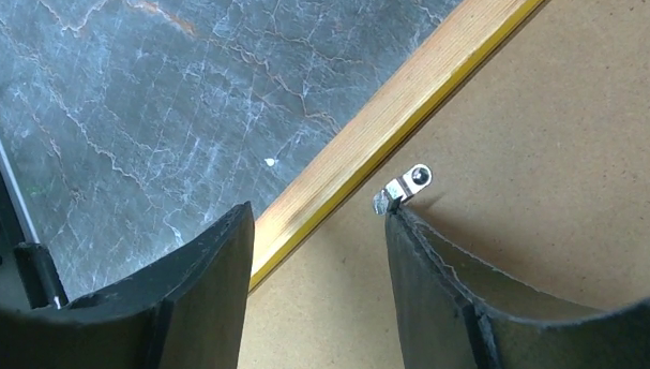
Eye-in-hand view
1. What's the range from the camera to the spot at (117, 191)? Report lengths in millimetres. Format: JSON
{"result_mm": 249}
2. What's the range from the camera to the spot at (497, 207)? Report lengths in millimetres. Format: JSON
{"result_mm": 138}
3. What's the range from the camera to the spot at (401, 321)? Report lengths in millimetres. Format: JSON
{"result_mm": 125}
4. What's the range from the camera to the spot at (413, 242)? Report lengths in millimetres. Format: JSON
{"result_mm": 107}
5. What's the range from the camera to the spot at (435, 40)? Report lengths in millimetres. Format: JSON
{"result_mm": 141}
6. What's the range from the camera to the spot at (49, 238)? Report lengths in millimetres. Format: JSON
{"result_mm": 283}
